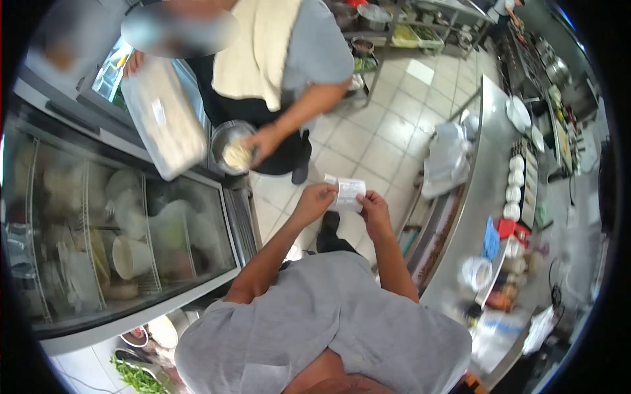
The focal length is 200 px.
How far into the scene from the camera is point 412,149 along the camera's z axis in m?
1.501

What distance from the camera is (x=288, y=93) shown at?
529mm

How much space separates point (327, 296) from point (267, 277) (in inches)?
8.41

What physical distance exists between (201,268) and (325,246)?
0.719m

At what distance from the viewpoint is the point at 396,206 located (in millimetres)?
1463

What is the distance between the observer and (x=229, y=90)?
1.369 ft

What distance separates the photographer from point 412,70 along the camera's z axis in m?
1.599

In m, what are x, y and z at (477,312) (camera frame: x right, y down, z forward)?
(0.668, 0.491, 0.452)

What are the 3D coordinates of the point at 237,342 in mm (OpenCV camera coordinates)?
(-86, 193, 183)

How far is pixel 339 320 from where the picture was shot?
0.705 ft

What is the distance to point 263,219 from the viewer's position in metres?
1.502

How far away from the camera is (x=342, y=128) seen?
5.142 ft

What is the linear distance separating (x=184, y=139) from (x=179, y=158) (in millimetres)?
50

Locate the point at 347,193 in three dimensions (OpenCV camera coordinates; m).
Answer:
(0.105, 0.016, 0.516)

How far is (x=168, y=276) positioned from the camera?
0.677 m

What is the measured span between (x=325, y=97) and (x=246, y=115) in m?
0.217

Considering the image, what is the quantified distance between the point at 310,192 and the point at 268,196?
1.088 meters

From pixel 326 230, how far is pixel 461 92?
209.1 cm
